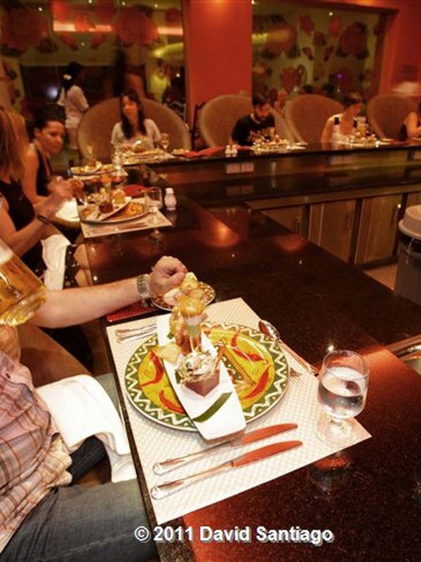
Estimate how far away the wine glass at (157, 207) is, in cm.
218.0
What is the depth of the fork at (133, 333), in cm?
110.6
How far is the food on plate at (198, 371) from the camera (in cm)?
81.2
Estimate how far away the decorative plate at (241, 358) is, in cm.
89.3
